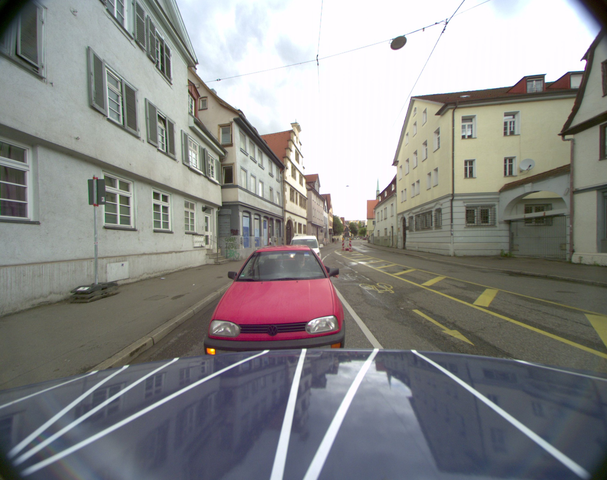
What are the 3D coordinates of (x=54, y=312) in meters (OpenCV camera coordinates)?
(-5.57, 1.55, 4.74)

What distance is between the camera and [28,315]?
4361 mm

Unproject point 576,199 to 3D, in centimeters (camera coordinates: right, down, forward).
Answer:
(1326, -209, 1038)

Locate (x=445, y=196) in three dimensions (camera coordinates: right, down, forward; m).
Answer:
(10.62, -3.43, 16.11)

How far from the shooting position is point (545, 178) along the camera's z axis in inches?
466

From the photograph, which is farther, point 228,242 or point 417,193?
point 417,193

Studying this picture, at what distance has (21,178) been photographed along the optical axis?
4.46 metres

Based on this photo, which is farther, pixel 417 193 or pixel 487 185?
pixel 417 193

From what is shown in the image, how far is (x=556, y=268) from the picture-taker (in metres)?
9.88

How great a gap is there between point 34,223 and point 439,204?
20.8 metres

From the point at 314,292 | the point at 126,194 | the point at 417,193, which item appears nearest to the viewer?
the point at 314,292

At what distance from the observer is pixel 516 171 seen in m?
14.8

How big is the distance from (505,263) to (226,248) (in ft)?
55.3

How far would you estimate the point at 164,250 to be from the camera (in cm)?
868

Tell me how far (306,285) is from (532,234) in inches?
774

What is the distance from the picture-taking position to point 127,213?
279 inches

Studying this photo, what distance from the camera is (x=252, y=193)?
1637 cm

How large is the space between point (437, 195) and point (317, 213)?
25.9 metres

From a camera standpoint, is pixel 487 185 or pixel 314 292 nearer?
pixel 314 292

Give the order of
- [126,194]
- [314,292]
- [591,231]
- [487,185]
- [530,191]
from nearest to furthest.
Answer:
1. [314,292]
2. [126,194]
3. [591,231]
4. [530,191]
5. [487,185]

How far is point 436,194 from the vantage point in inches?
681

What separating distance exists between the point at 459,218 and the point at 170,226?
59.8ft

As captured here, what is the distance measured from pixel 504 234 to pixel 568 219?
13.7 feet
